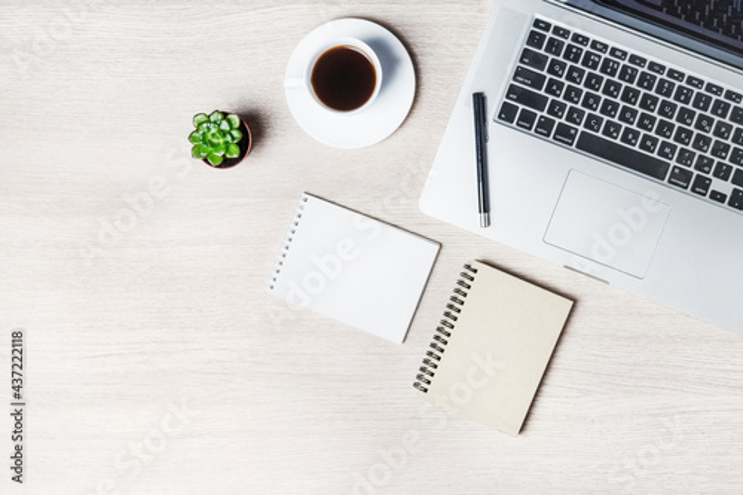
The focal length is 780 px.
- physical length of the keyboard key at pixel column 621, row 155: 91 millimeters
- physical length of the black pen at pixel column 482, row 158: 129 millimeters
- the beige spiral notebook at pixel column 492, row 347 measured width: 114 millimeters
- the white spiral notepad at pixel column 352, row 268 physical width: 108 millimeters
